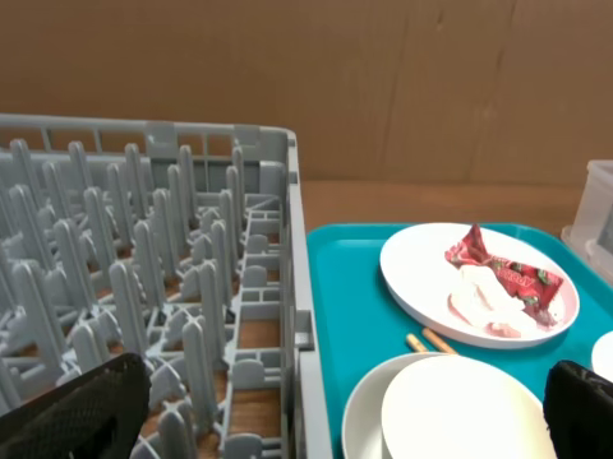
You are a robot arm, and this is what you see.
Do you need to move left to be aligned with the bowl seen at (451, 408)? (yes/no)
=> No
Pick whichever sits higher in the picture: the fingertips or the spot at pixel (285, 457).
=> The fingertips
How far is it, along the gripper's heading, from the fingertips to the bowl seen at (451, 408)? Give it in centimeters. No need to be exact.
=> 6 cm
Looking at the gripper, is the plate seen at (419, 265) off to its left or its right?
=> Right
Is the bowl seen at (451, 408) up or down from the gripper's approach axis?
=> Down
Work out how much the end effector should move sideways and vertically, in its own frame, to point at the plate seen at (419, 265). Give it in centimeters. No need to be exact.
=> Right by 7 cm, then down by 14 cm
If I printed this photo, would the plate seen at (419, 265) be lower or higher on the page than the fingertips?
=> Higher
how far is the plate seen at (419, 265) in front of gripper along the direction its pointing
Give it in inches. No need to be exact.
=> 11 in
